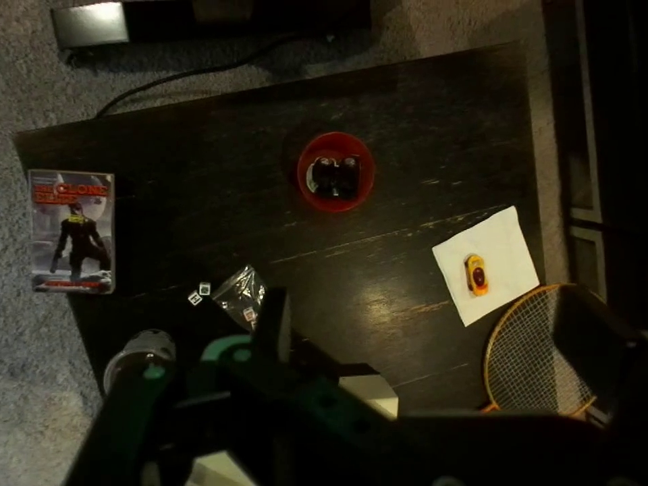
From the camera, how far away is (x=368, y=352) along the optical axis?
0.864m

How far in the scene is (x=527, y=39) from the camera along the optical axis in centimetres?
121.7

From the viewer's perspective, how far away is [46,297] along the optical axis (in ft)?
3.631

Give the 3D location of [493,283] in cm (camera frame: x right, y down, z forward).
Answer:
(30.3, 7.3, 87.9)

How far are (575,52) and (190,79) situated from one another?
88.2 centimetres

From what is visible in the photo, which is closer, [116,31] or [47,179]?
[47,179]

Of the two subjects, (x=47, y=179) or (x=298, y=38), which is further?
(x=298, y=38)

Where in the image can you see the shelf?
(371,395)

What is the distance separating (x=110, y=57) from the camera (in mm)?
1037

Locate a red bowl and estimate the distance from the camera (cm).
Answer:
[335,202], 76.4 cm

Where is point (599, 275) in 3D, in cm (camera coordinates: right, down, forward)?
(65.8, 7.7, 116.9)

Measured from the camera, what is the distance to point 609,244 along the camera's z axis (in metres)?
1.129

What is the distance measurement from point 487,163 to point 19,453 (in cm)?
121.5

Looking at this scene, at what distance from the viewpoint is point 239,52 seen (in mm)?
1084

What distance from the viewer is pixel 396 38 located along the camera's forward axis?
3.804 feet

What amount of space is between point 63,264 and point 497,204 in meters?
0.695

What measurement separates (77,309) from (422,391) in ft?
1.955

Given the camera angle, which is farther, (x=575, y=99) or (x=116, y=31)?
(x=575, y=99)

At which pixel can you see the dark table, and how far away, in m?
(199, 156), 0.755 m

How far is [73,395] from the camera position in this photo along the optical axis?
1.161 meters
